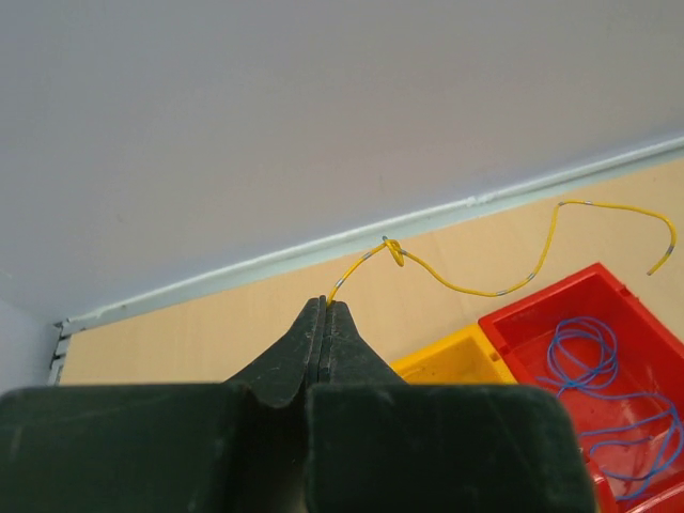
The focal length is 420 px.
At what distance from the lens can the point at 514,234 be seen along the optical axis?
485 millimetres

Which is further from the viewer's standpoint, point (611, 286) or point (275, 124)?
point (275, 124)

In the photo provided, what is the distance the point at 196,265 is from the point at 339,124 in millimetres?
278

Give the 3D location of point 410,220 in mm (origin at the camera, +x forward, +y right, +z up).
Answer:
(541, 85, 54)

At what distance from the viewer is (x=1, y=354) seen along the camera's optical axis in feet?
1.686

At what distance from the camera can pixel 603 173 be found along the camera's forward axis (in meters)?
0.506

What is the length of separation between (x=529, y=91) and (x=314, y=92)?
22.2cm

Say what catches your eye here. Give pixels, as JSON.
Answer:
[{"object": "yellow cable", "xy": [472, 292]}]

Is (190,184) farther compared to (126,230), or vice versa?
(126,230)

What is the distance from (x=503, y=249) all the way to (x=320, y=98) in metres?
0.262

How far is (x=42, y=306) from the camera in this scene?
57.3 centimetres

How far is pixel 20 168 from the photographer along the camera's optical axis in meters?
0.403

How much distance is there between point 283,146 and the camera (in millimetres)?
435

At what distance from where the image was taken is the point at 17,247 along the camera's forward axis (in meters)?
0.483

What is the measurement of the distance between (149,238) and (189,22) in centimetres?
26.8

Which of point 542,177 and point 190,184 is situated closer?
point 190,184

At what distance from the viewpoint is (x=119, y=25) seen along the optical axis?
320 millimetres

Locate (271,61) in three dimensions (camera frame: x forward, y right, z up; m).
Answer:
(0.362, -0.064, 0.175)
